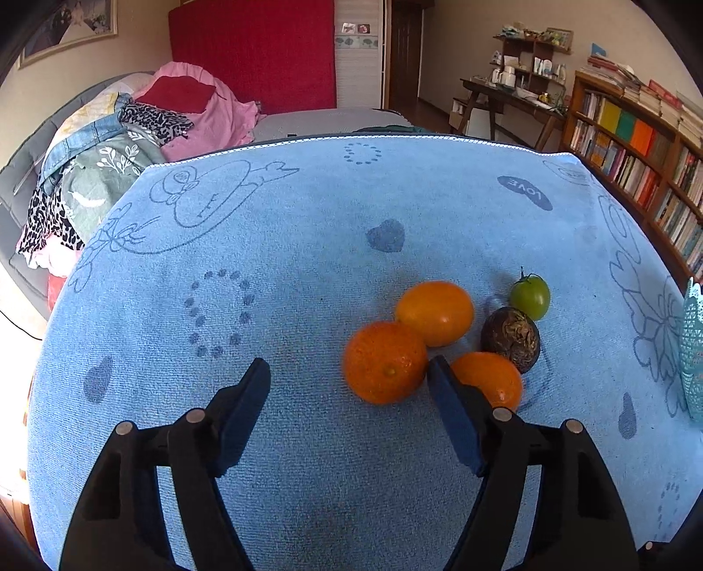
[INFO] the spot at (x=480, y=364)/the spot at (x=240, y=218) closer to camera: The spot at (x=480, y=364)
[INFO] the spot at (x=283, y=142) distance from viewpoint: 13.3 inches
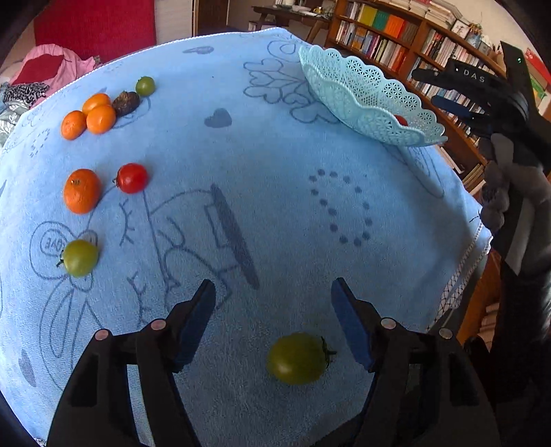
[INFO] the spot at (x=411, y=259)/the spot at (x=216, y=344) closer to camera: The spot at (x=216, y=344)
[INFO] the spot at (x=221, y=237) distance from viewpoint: 5.9 inches
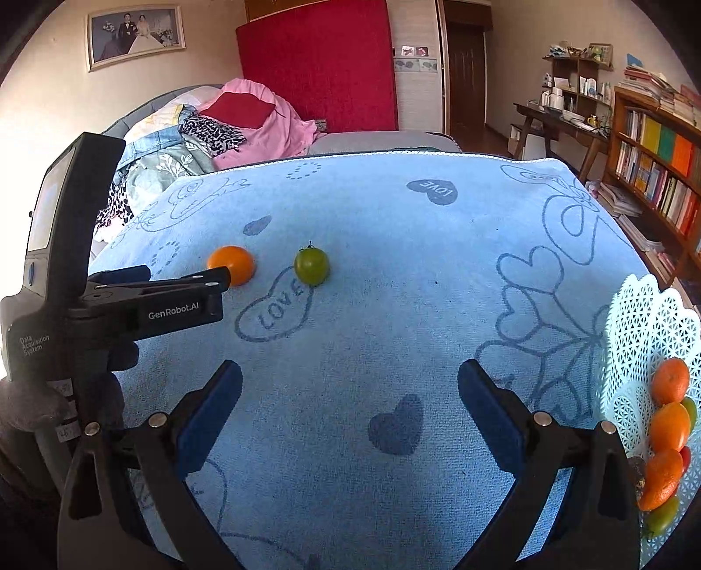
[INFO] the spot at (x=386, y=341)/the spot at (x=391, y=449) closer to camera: The spot at (x=391, y=449)
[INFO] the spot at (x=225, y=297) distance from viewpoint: 8.7 inches
